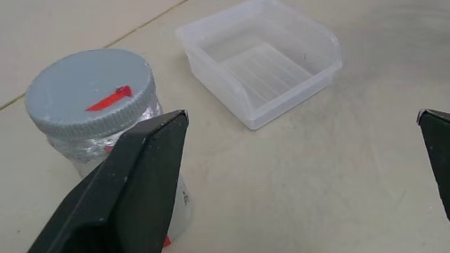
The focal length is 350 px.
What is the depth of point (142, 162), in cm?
6.9
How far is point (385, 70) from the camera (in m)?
0.307
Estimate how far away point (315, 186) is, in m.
0.222
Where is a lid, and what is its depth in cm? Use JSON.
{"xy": [93, 92], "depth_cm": 13.8}
